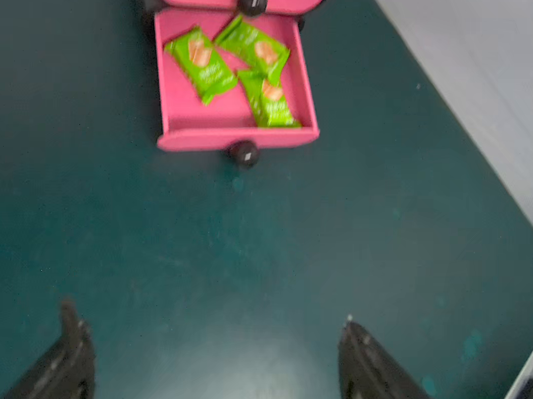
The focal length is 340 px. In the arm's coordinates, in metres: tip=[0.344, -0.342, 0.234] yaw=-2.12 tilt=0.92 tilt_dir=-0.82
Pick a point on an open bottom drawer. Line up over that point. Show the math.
Open bottom drawer: pixel (194, 137)
Going straight down, the gripper lands at: (134, 318)
Offset right in the picture ≈ 0.041 m
Offset up in the picture ≈ 0.151 m
Picture right, in the arm's axes = (cos(yaw), sin(yaw)) = (cos(-2.12), sin(-2.12)) = (-0.522, -0.853)
Picture up, in the arm's axes = (-sin(yaw), cos(yaw)) = (0.853, -0.522)
Move = offset right × picture right + offset up × picture up = 0.041 × (-0.522, -0.853) + 0.151 × (0.853, -0.522) = (0.107, -0.114) m
Goal = tip + move = (0.344, -0.342) + (0.107, -0.114) = (0.451, -0.456) m
Distance to move = √(0.107² + (-0.114)²) = 0.156 m
Lined up to begin with (within 0.02 m)? 0.156 ≥ 0.02, so no
